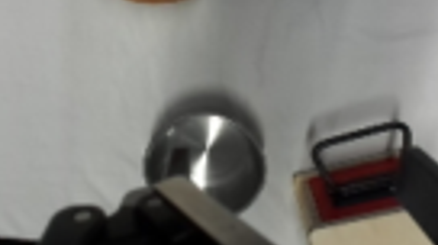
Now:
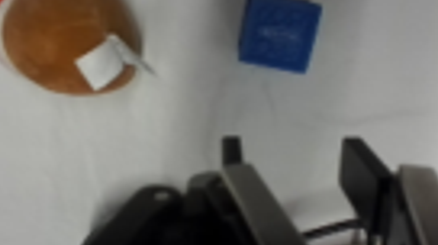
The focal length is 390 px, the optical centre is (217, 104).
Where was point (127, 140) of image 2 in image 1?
[188, 51]
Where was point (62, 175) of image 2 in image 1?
[129, 83]
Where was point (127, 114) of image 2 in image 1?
[189, 27]
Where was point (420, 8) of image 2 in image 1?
out of view
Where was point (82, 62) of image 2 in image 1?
out of view
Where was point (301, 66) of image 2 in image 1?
out of view
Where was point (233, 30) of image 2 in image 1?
out of view
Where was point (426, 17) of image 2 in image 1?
out of view
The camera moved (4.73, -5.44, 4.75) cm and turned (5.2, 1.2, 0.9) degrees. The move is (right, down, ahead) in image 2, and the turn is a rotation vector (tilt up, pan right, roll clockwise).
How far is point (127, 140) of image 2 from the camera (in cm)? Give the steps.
Match in image 1: (188, 51)
Lens distortion: small
Without the rotation = (188, 51) rotated by (-5.2, -1.2, -0.9) degrees = (179, 87)
Parallax in y = 87 - 140 = -53 px
Pixels from centre = 87 - 104 = -17 px
Depth = (focal length × move down - pixels from centre × move ahead) / parallax = (390 × (-5.44) - (-17) × 4.75) / (-53) = (-2121.6 - (-80.75)) / (-53) = -2040.85 / (-53) = 38.5 cm
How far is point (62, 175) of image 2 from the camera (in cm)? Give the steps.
Match in image 1: (129, 83)
Lens distortion: small
Without the rotation = (129, 83) rotated by (-5.2, -1.2, -0.9) degrees = (120, 120)
Parallax in x = 120 - 62 = 58 px
Pixels from centre = 120 - 217 = -97 px
Depth = (focal length × move right - pixels from centre × move ahead) / parallax = (390 × 4.73 - (-97) × 4.75) / 58 = (1844.7 - (-460.75)) / 58 = 2305.45 / 58 = 39.7 cm
